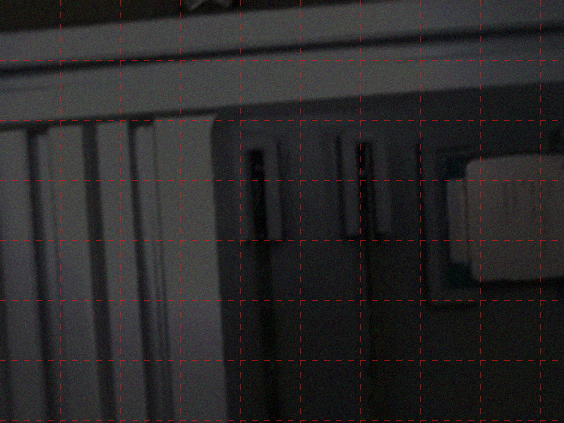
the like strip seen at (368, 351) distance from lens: 10.5 inches
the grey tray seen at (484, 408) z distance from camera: 10.5 inches
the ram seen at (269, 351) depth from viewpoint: 10.4 inches
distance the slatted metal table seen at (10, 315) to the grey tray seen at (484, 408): 6.9 inches
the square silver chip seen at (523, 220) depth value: 10.1 inches
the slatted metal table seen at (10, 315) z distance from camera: 10.7 inches
